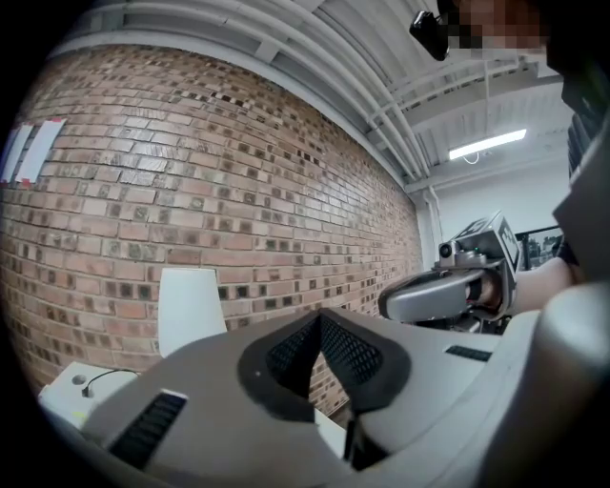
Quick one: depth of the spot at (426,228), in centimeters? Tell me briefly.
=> 252.9 centimetres.
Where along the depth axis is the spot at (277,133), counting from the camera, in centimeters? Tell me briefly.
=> It's 66.2 centimetres away.
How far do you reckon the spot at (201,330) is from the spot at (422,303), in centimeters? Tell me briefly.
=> My estimate is 35.2 centimetres.
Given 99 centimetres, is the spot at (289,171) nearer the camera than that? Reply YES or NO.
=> YES
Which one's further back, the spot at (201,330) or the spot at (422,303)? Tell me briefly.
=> It's the spot at (201,330).
